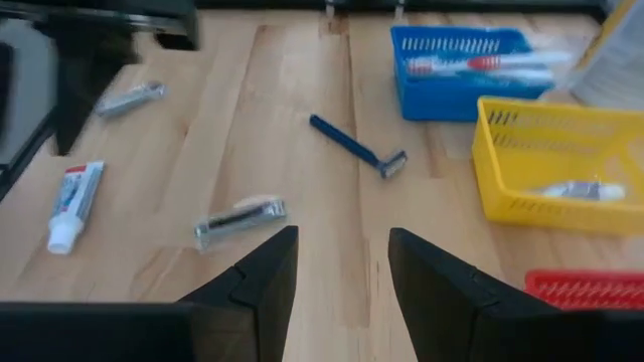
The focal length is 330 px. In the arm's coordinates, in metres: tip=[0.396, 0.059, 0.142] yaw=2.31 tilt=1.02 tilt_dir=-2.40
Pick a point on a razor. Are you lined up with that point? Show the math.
Razor: at (358, 146)
Spot straight below the gripper: (335, 344)
Gap right in the picture ≈ 0.029 m
Gap up in the picture ≈ 0.182 m
Picture right, in the arm's axes = (cos(yaw), sin(yaw)) = (cos(2.31), sin(2.31)) = (-0.674, 0.739)
Picture up, in the arm's axes = (-sin(yaw), cos(yaw)) = (-0.739, -0.674)
Move = gap right × picture right + gap up × picture up = 0.029 × (-0.674, 0.739) + 0.182 × (-0.739, -0.674) = (-0.154, -0.101) m
New position = tip + move = (0.396, 0.059) + (-0.154, -0.101) = (0.242, -0.042) m
Length of the move = √((-0.154)² + (-0.101)²) = 0.184 m
Lined up (within 0.02 m)? 0.184 ≥ 0.02, so no
